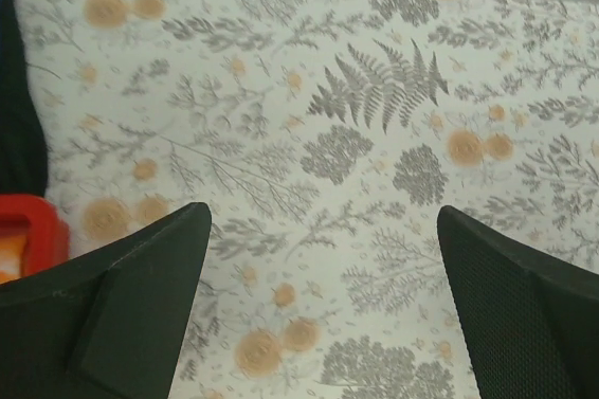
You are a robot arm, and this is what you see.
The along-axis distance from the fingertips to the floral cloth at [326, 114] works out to 8.8 inches.
